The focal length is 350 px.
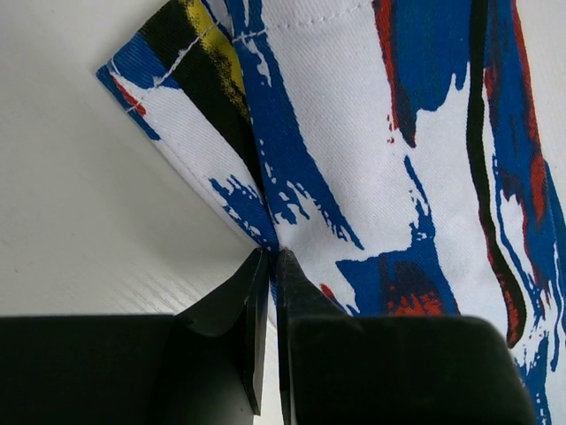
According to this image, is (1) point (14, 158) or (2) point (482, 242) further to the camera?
(2) point (482, 242)

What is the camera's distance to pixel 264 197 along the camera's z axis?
5.36 inches

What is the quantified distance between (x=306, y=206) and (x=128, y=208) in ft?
0.23

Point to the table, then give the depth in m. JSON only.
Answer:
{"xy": [80, 222], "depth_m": 0.130}

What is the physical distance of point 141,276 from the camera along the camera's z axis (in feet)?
0.47

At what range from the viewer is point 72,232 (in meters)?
0.13

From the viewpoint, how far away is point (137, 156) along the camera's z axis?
0.423ft

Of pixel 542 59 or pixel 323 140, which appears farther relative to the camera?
pixel 542 59

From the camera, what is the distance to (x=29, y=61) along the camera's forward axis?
0.11m

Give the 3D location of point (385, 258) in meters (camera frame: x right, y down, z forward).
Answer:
(0.043, 0.018, 0.149)

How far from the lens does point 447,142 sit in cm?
14.5

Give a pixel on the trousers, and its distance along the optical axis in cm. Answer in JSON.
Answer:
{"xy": [380, 133], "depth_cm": 13.4}

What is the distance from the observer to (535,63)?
6.36 inches

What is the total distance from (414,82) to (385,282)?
8.3 cm

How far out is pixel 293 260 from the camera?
0.413ft

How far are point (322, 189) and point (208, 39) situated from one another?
67 mm

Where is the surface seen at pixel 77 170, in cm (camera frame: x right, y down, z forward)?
(-7.6, -1.7, 12.5)

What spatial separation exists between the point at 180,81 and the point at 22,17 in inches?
1.98

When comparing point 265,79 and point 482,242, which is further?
point 482,242
